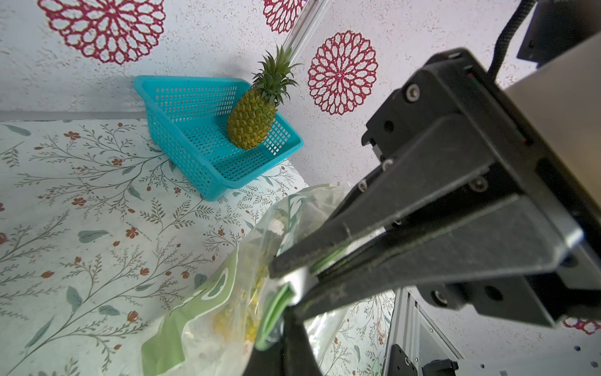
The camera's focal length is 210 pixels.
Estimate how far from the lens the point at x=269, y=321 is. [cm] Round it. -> 8 cm.
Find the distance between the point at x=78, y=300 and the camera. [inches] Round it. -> 10 in.
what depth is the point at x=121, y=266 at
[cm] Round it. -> 29 cm.
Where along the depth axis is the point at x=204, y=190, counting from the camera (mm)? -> 403 mm.
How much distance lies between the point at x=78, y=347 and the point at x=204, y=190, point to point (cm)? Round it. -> 25 cm.
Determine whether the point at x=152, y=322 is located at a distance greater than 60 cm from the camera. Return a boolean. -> False
